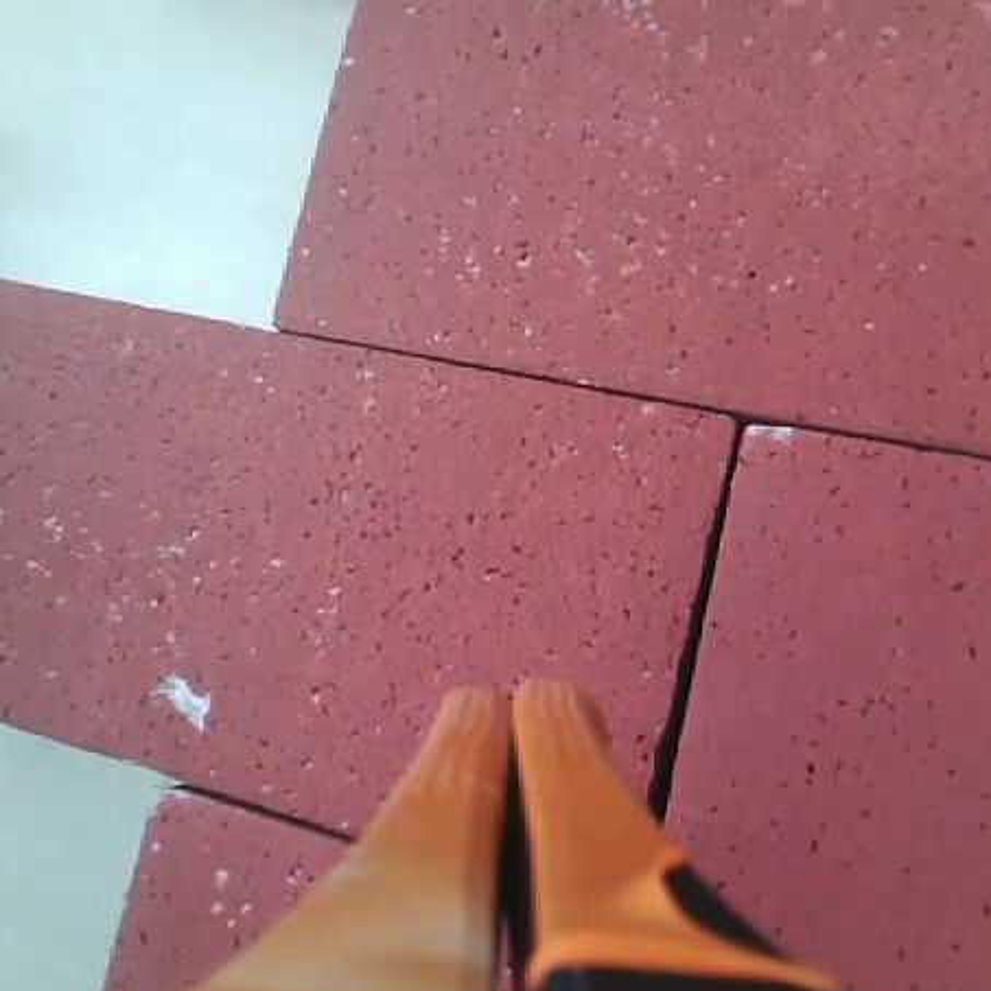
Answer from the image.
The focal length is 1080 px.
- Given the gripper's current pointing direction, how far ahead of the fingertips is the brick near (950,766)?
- The brick near (950,766) is 9.2 centimetres ahead.
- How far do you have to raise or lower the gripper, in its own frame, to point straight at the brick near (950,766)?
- You'd move 6.6 centimetres down.
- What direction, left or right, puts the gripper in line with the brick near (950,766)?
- Should be right.
